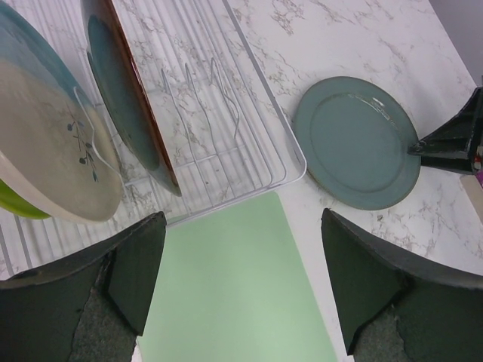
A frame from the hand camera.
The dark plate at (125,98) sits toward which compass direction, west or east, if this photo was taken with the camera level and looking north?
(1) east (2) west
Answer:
(2)
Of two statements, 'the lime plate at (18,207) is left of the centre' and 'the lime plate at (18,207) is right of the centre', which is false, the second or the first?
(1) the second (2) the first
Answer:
(1)
